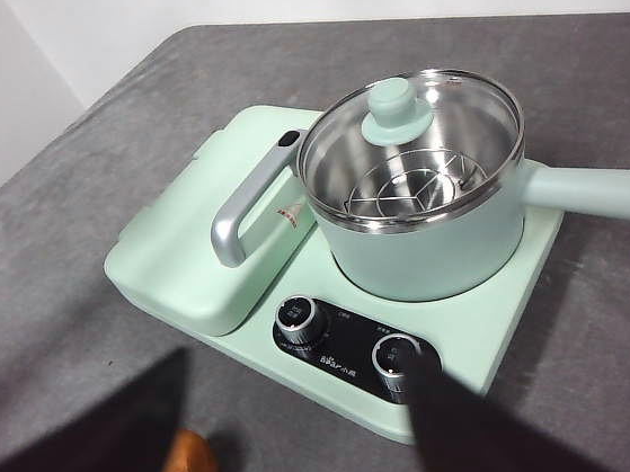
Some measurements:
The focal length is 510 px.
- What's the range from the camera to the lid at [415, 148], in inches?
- 14.0in from the camera.
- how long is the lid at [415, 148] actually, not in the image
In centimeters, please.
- Around 15.1cm, longest side.
